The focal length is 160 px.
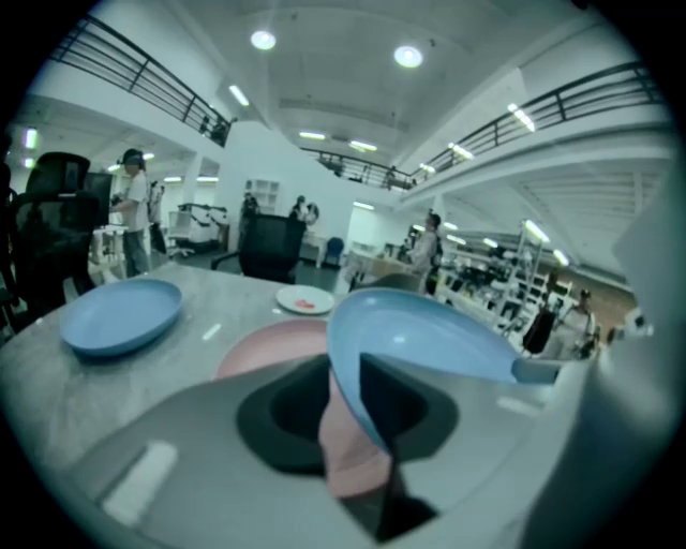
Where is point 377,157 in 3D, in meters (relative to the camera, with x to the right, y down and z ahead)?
(1.692, -6.013, 7.037)

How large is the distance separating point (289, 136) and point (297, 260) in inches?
334.95

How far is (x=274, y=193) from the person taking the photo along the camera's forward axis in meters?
3.487

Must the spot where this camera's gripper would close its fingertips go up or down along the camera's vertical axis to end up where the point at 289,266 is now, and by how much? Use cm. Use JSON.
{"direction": "up", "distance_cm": 12.1}

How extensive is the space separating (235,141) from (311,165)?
226.6 centimetres

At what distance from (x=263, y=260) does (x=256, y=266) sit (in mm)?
74

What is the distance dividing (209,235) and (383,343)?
4.350 meters

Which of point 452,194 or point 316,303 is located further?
point 452,194

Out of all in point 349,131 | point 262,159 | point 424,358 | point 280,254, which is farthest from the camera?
point 349,131

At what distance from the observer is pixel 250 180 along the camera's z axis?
330.7cm

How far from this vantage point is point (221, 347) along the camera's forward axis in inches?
7.81

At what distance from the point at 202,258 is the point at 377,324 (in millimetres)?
3607

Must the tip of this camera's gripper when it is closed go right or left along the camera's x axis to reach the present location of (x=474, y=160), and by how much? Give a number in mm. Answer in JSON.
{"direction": "right", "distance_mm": 2151}

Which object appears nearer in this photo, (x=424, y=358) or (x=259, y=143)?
(x=424, y=358)

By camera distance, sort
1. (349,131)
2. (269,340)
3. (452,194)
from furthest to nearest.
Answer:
(349,131), (452,194), (269,340)

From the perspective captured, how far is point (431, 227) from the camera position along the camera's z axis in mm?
1997

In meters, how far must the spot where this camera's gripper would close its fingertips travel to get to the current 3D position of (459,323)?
0.148

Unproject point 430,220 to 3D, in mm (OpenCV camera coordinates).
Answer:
(1171, -752, 1990)

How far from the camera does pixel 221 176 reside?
321.6cm

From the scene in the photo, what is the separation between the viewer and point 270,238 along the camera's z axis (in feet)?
3.889

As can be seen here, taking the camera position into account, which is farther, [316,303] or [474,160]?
[474,160]

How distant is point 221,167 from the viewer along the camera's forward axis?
3.166m

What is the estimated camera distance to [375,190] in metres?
5.213

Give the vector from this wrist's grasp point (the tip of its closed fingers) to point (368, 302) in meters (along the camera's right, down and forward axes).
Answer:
(0.016, -0.026, 0.049)

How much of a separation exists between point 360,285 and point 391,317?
0.892 meters

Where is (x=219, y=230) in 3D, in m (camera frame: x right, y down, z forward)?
(-2.970, -1.080, 3.200)

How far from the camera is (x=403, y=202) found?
509.9 centimetres
